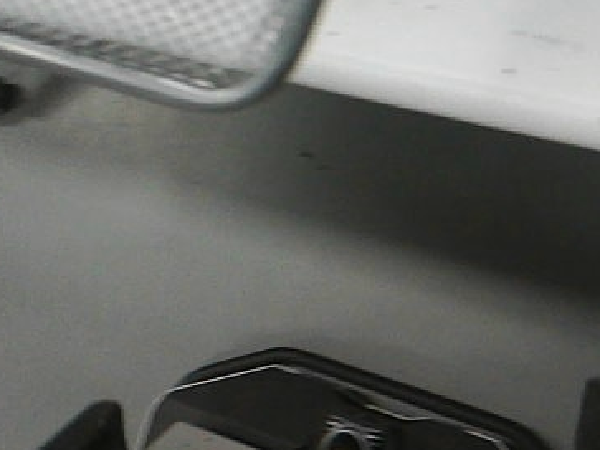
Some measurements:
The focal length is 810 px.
The photo places the surface at (235, 23) at a depth of 269 millimeters.
The surface at (215, 63) has a depth from the camera of 178 millimeters.
By my estimate, the surface at (412, 447) is 917 millimeters from the camera.
The surface at (235, 23) and the surface at (131, 278) are 830 millimeters apart.
The surface at (569, 83) has a depth from the camera of 231 millimeters.
The distance between the camera and the surface at (131, 278) comes out to 1064 millimeters.
